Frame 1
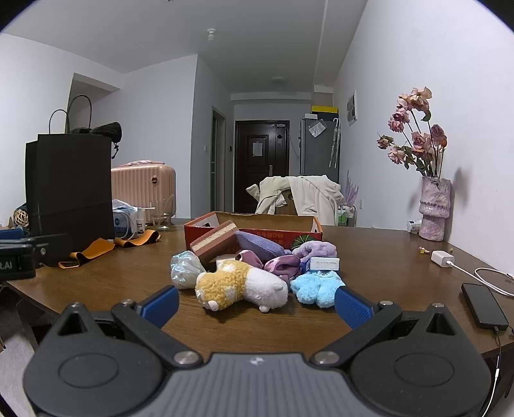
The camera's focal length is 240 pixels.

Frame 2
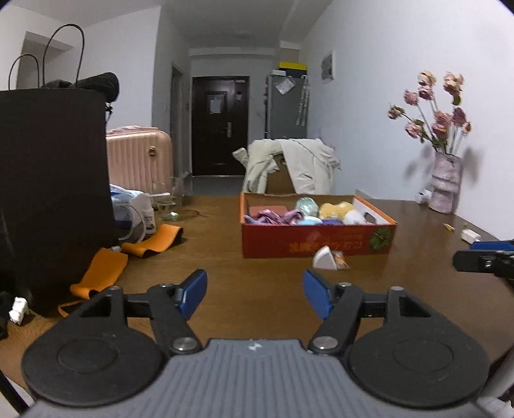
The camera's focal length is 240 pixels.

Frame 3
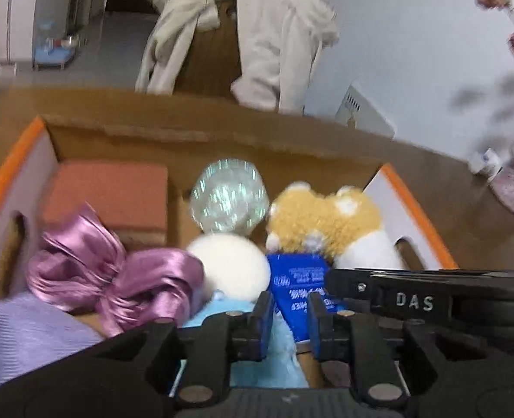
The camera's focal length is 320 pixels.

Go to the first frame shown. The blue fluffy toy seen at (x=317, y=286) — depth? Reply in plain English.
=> I'd say 1.1 ft.
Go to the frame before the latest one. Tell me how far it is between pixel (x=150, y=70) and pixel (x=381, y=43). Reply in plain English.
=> That's roughly 8.0 ft.
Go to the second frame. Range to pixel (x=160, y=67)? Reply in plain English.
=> Estimated at 8.1 ft.
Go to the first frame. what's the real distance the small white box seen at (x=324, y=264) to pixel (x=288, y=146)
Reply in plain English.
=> Best guess: 15.7 ft.
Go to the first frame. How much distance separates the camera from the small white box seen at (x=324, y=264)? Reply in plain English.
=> Approximately 1.3 ft.
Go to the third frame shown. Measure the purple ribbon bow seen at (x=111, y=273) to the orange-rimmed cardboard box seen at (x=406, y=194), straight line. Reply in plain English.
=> Around 0.8 ft.
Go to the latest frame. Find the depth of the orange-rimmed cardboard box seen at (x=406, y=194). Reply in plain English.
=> Close to 0.9 ft.
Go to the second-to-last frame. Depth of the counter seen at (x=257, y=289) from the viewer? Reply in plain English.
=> That's 1.2 ft.
